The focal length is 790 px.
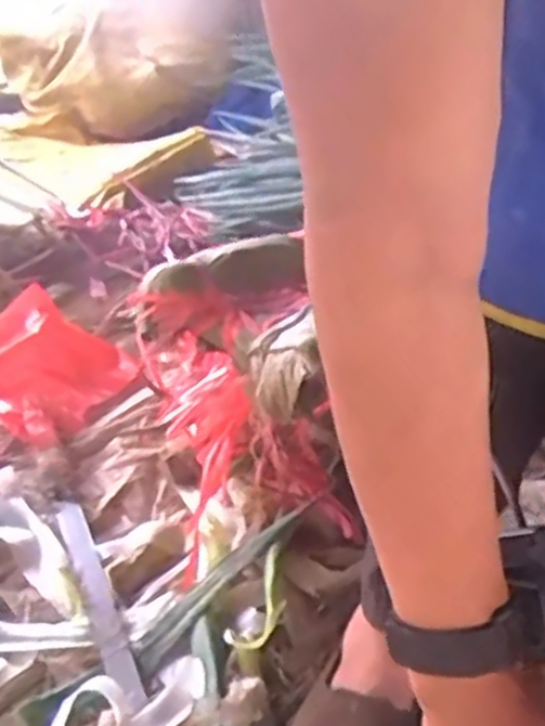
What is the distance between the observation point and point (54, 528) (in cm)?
82.7

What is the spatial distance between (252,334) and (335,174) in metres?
0.446

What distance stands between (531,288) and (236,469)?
445 millimetres

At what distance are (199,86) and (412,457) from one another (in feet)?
6.535

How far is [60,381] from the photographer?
100.8 cm

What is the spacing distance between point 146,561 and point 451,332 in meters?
0.544

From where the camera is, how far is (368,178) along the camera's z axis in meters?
0.281

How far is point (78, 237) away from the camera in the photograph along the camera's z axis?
4.304 ft

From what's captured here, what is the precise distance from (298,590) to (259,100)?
1.495m

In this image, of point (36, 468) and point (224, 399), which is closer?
point (224, 399)

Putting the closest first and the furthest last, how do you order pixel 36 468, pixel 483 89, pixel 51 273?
pixel 483 89, pixel 36 468, pixel 51 273

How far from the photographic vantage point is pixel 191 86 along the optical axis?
7.001ft

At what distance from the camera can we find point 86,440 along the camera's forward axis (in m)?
0.941

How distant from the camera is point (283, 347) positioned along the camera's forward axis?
2.201 feet

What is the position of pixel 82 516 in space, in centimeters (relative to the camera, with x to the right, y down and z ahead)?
(-20.2, 16.3, 84.5)

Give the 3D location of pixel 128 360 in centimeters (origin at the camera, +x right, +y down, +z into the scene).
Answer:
(-19.3, -0.4, 105.9)

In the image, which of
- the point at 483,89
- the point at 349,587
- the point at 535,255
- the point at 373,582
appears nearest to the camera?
the point at 483,89

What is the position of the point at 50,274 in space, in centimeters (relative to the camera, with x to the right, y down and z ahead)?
(-34.8, -13.8, 123.9)

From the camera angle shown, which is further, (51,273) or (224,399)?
(51,273)

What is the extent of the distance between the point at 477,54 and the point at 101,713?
594 millimetres

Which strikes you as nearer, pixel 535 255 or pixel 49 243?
pixel 535 255

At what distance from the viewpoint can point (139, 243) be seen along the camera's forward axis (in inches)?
53.52

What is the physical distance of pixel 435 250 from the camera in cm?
30.4
